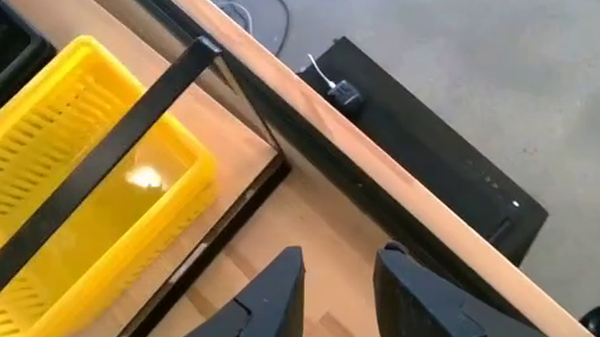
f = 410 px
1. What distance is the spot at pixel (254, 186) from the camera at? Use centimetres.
28.7
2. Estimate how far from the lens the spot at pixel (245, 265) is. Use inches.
12.3
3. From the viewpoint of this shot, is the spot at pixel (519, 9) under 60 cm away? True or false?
False
